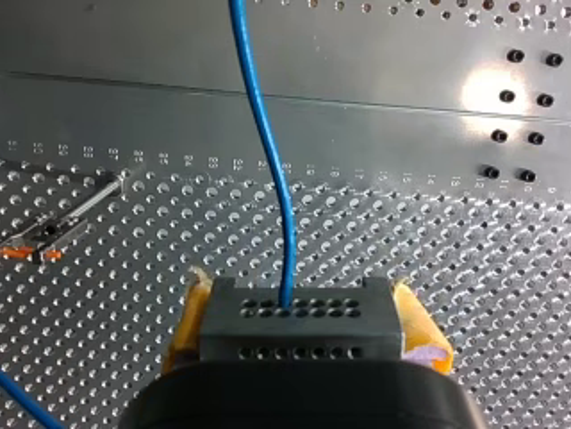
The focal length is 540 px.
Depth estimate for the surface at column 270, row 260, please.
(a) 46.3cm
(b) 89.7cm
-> a
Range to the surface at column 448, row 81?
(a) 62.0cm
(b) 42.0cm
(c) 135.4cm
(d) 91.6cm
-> b
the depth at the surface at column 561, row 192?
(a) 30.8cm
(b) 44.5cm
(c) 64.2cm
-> b
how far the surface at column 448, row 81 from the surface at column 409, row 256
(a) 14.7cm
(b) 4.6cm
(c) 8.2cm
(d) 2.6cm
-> a
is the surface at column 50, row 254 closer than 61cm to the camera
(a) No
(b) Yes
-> b
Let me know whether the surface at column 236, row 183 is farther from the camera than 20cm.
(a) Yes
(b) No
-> a
